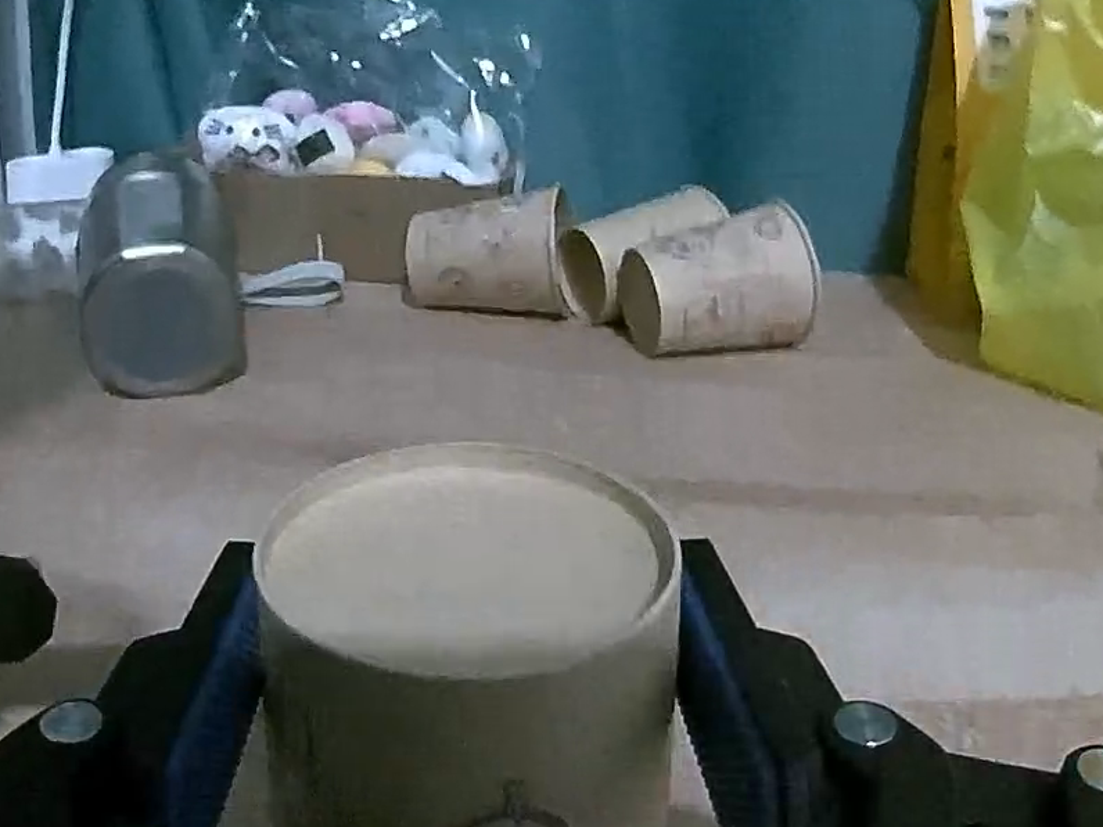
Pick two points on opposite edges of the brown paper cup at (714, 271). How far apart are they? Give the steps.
Actual size: about 6.0 cm
Edges: (701, 229), (738, 348)
Size in pixels = sqrt((738 - 701)^2 + (348 - 229)^2) = 125 px
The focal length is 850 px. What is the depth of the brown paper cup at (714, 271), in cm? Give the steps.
Depth = focal length * actual size / size in pixels = 850 * 6.0 / 125 = 40.8 cm
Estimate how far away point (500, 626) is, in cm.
9.0
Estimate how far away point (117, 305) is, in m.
0.329
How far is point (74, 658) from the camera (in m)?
0.191
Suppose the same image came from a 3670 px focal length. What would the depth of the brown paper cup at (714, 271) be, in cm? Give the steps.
Depth = focal length * actual size / size in pixels = 3670 * 6.0 / 125 = 176.2 cm
